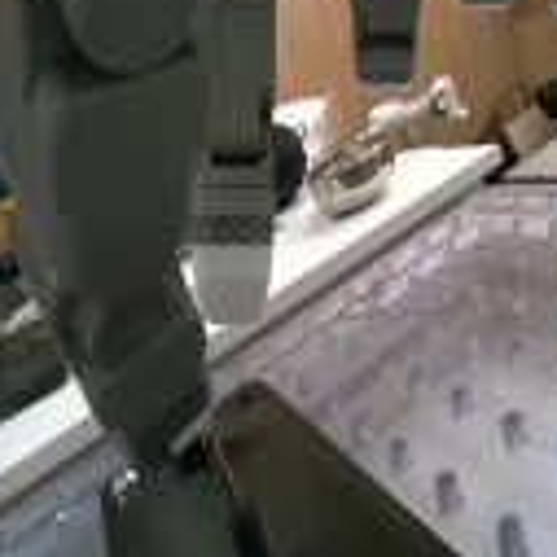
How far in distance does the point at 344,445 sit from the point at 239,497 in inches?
2.40

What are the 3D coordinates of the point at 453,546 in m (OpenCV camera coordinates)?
(0.041, 0.047, 0.140)

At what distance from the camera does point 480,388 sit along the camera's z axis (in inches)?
7.36

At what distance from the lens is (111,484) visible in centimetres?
23.5

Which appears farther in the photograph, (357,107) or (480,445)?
(357,107)

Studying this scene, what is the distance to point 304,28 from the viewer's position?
8.837ft

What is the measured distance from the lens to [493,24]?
3125 mm

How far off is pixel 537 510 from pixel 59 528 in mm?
185

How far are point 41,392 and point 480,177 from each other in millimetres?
522

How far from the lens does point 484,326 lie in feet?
0.71

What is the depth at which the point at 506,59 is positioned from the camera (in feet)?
10.44

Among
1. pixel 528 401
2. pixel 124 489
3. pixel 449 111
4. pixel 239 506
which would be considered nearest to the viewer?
pixel 239 506

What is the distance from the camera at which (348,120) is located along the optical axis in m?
2.80

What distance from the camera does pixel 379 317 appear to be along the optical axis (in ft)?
0.88

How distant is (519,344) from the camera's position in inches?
7.75

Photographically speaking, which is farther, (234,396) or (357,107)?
(357,107)

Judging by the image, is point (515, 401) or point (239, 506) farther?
point (515, 401)

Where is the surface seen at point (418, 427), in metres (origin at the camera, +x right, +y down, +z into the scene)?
(0.044, 0.035, 0.187)

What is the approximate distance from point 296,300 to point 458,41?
9.092 ft

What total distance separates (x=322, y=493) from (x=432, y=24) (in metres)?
3.10

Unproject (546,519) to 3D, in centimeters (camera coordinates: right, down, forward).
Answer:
(6.0, 4.1, 13.3)

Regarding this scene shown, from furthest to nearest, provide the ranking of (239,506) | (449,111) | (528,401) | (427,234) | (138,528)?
(449,111) > (427,234) > (138,528) > (528,401) > (239,506)

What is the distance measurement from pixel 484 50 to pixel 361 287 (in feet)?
10.34
